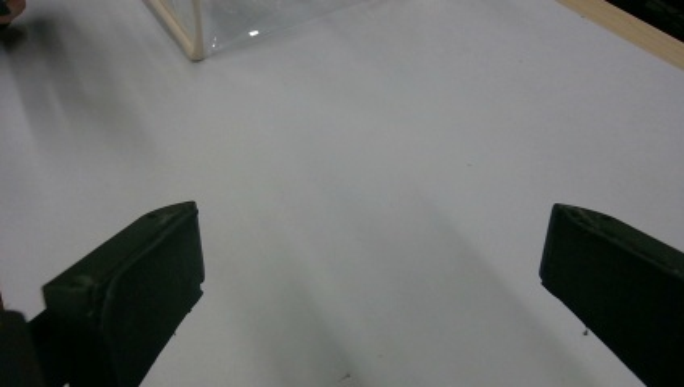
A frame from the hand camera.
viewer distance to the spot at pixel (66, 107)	242 mm.
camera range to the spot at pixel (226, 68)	272 mm.
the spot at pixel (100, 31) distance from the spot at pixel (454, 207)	312 mm.
